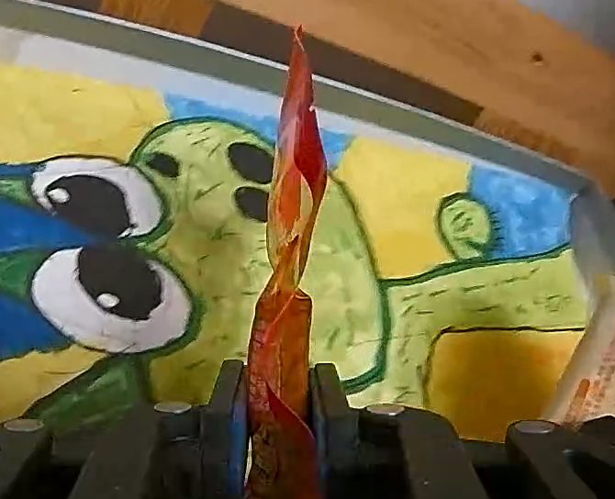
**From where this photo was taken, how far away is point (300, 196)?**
14.9 centimetres

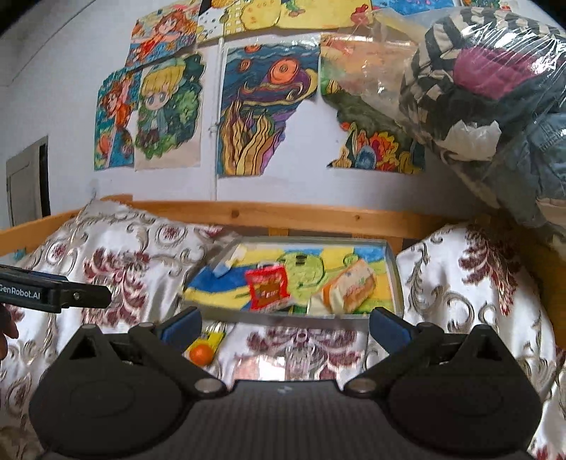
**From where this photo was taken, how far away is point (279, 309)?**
39.9 centimetres

